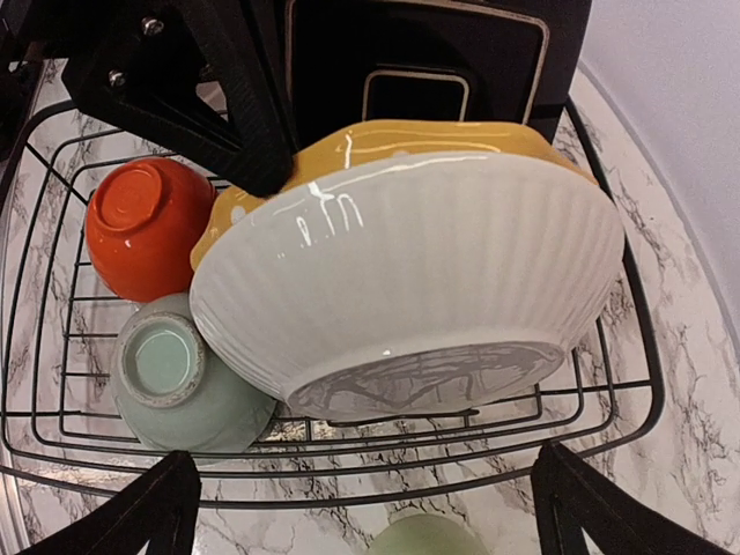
**Question:** Horizontally in the frame, is the orange bowl @ (150, 208) to the right or left of the hand?
**Answer:** left

**Question:** Does shifting the gripper leftward increase its distance from the dish rack @ (67, 439)?
**Answer:** No

**Question:** Toward the white bowl @ (417, 283): must the orange bowl @ (150, 208) shift left or right in the frame?
**Answer:** right

**Question:** which direction does the yellow plate @ (368, 141) need to be dragged to reach the orange bowl @ (150, 208), right or left?
**Answer:** left

**Question:** hey, quick one: if someone slid the yellow plate @ (368, 141) over to the dish rack @ (67, 439), would it be getting closer to the camera or farther from it?
**Answer:** farther

